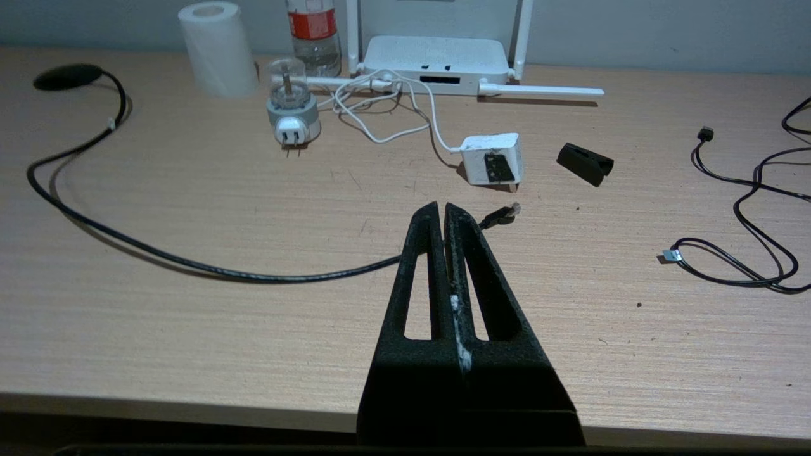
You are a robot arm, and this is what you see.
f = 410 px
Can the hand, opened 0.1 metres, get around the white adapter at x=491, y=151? Yes
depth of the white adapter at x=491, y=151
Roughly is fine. 16 inches
